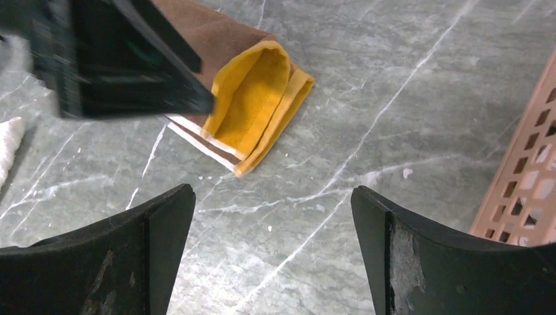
Query: In image terms, is the towel at (259, 85) left of the end effector? Yes or no?
Result: yes
Query: how far till the fingertips are even with the towel at (259, 85)
Result: 14.8cm
